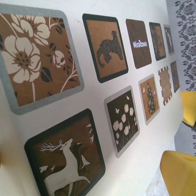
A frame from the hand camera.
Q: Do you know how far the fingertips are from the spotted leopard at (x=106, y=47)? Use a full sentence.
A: The gap between the jaw tips and the spotted leopard at (x=106, y=47) is about 0.083 m.
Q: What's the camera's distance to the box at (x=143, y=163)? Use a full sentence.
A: The distance between the lens and the box at (x=143, y=163) is 0.150 m.
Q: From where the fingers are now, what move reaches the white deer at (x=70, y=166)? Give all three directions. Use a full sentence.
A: Relative to the gripper's fingertips, the white deer at (x=70, y=166) is positioned 0.006 m left, 0.005 m down and 0.002 m back.
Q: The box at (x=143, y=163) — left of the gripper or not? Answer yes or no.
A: no
